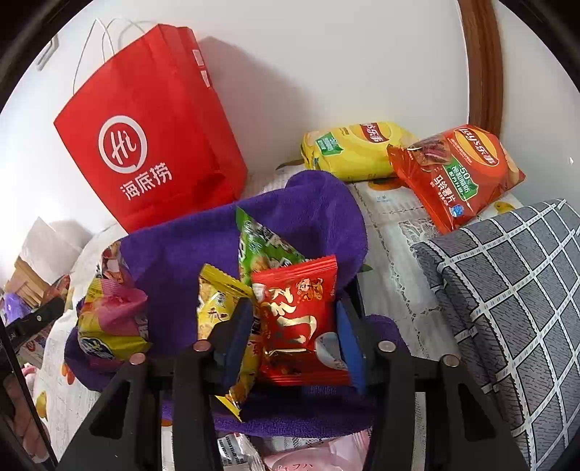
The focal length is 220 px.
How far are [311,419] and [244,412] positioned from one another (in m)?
0.036

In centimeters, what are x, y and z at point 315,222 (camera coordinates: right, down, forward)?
(1.8, -2.2, 20.5)

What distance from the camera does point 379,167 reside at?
25.2cm

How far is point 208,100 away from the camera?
0.234 meters

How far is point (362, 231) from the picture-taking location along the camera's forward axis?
156mm

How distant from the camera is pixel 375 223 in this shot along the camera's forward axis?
0.216 meters

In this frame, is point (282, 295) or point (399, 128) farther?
point (399, 128)

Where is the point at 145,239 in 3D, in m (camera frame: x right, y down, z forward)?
(-0.204, -0.009, 0.256)

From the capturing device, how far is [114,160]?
209 millimetres

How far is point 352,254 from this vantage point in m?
0.147

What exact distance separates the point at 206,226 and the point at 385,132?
0.869ft

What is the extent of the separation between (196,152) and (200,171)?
0.085ft

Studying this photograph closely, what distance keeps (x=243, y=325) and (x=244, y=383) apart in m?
0.039

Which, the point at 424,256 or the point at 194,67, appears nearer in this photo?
the point at 424,256

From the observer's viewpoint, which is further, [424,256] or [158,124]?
[158,124]

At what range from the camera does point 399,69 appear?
25.0 centimetres

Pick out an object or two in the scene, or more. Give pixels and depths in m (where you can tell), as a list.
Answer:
- green packet (261,250): 0.154 m
- red snack packet (297,319): 0.113 m
- yellow packet (218,301): 0.121 m
- grey checked cushion (515,297)

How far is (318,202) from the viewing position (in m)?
0.206
